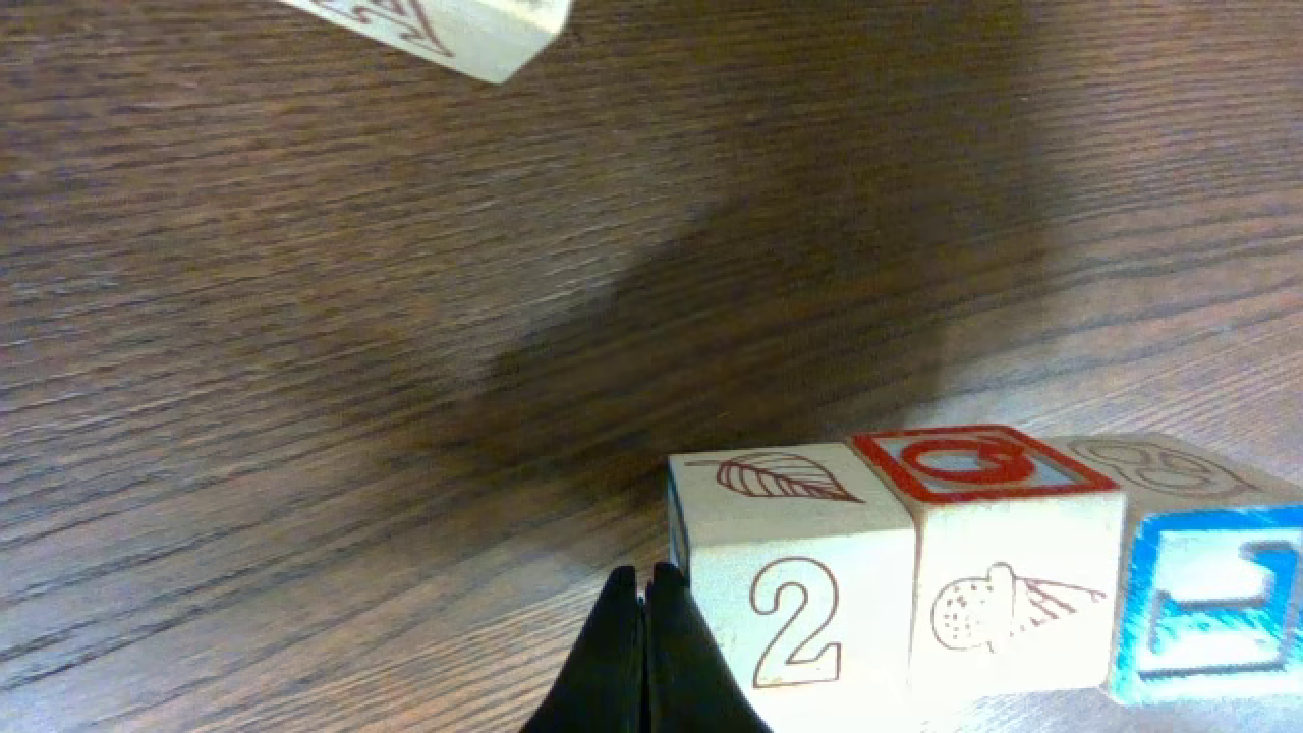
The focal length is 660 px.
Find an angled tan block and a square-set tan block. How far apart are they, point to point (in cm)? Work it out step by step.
Angled tan block: at (481, 37), depth: about 7.1 cm
Square-set tan block: at (788, 522), depth: about 8.9 cm
Difference in the image plane: about 6.8 cm
Depth difference = 8.9 - 7.1 = 1.8 cm
Total distance = sqrt(difference in the image plane^2 + depth difference^2) = sqrt(6.8^2 + 1.8^2) = 7.0 cm
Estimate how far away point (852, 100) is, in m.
0.116
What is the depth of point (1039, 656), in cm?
9.3
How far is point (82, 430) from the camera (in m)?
0.079
